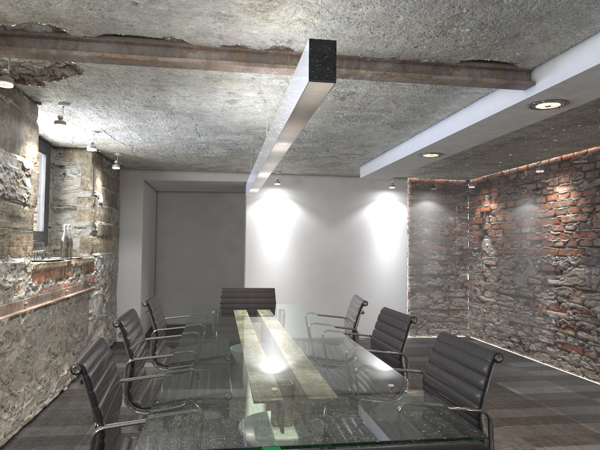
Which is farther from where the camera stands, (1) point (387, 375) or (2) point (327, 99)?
(2) point (327, 99)

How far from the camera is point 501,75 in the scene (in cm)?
273

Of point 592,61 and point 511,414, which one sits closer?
point 592,61

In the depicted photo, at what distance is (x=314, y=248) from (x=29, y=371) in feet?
13.1

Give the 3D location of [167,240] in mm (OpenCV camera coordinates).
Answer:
(-2012, 235, 7877)

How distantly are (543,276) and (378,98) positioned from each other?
2009 mm

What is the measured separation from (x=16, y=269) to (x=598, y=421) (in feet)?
12.7

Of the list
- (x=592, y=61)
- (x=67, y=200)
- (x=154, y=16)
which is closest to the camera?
(x=154, y=16)

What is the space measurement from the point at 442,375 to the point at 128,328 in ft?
5.02

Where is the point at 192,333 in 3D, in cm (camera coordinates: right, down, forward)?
(-61, 61, 293)

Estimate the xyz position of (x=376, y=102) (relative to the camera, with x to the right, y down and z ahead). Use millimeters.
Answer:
(498, -800, 3385)

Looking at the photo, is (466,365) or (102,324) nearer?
(466,365)

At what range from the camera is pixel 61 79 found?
301 cm

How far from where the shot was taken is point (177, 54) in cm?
247

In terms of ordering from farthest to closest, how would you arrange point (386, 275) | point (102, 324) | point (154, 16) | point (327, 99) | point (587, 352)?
point (386, 275) → point (102, 324) → point (587, 352) → point (327, 99) → point (154, 16)

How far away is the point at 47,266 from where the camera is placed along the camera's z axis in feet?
12.2

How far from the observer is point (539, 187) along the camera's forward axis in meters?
4.14

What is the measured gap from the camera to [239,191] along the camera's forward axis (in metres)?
8.02

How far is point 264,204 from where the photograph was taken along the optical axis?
6.76 m

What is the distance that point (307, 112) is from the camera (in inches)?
64.9

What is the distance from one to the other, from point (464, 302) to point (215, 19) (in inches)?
163

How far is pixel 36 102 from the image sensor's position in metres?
3.53

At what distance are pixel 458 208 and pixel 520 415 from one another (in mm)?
2360
